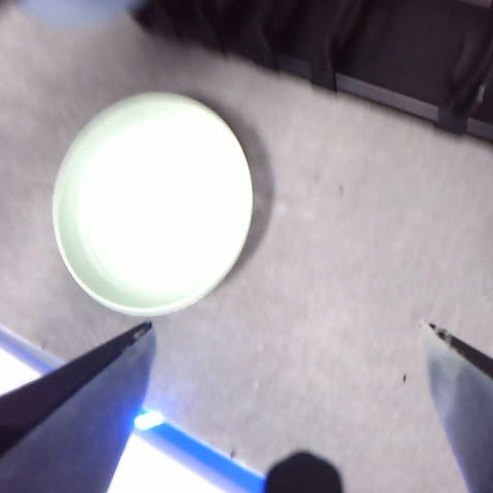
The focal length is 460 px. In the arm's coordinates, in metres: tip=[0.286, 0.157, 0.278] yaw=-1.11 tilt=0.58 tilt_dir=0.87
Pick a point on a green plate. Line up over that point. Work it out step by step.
Green plate: pixel (152, 200)
Spot straight below the gripper: (372, 324)
Error right in the image ≈ -0.209 m
Error up in the image ≈ 0.114 m
Image right, in the arm's axes = (cos(yaw), sin(yaw)) = (cos(-1.11), sin(-1.11)) = (0.445, -0.896)
Image up, in the arm's axes = (-sin(yaw), cos(yaw)) = (0.896, 0.445)
Move = error right × image right + error up × image up = -0.209 × (0.445, -0.896) + 0.114 × (0.896, 0.445) = (0.009, 0.238) m
Target = tip + move = (0.286, 0.157) + (0.009, 0.238) = (0.295, 0.395) m
Distance to move = √(0.009² + 0.238²) = 0.238 m
Lined up to begin with (within 0.02 m)? 0.238 ≥ 0.02, so no
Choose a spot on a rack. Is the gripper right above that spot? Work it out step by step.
Rack: pixel (422, 52)
Spot straight below the gripper: (372, 324)
Error right in the image ≈ 0.045 m
Error up in the image ≈ 0.225 m
Image right, in the arm's axes = (cos(yaw), sin(yaw)) = (cos(-1.11), sin(-1.11)) = (0.445, -0.896)
Image up, in the arm's axes = (-sin(yaw), cos(yaw)) = (0.896, 0.445)
Move = error right × image right + error up × image up = 0.045 × (0.445, -0.896) + 0.225 × (0.896, 0.445) = (0.222, 0.060) m
Target = tip + move = (0.286, 0.157) + (0.222, 0.060) = (0.508, 0.217) m
Distance to move = √(0.222² + 0.060²) = 0.230 m
Lined up (within 0.02 m)? 0.230 ≥ 0.02, so no
